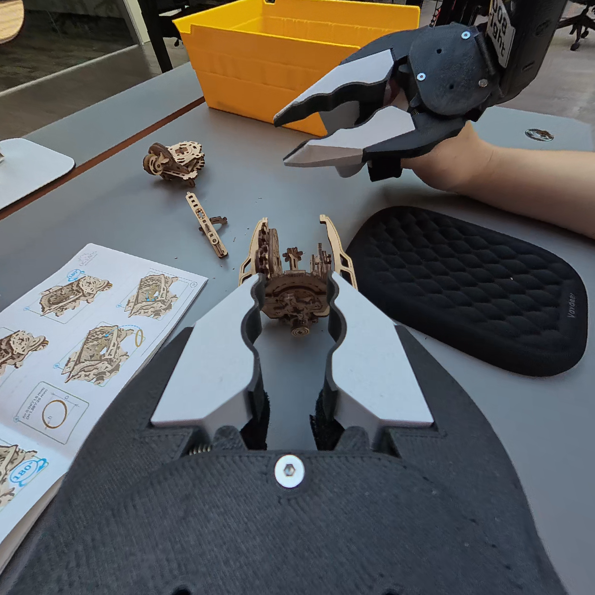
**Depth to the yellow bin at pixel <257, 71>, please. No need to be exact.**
34 centimetres

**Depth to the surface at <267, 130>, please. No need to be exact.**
38 centimetres

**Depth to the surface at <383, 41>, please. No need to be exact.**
19 centimetres

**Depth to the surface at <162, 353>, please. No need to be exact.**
8 centimetres

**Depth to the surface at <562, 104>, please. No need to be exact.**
202 centimetres

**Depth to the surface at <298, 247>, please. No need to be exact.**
25 centimetres

